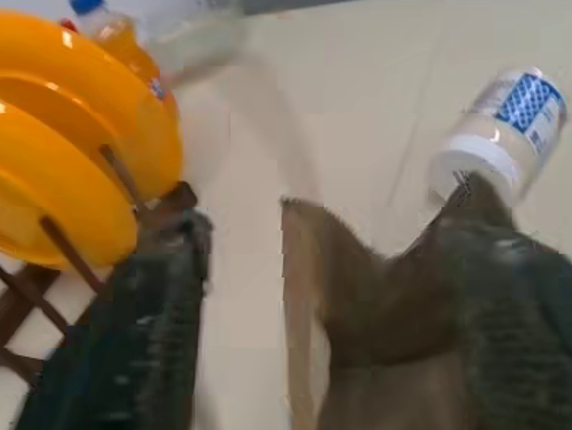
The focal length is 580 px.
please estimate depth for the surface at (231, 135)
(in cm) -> 53.9 centimetres, roughly.
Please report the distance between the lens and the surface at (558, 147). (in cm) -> Depth: 38.7 centimetres.
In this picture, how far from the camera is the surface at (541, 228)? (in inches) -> 13.6 inches.
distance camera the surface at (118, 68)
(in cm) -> 35.7 centimetres, roughly.
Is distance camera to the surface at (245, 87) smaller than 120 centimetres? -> Yes
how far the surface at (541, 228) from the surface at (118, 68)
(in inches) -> Around 10.9 inches, point to point.
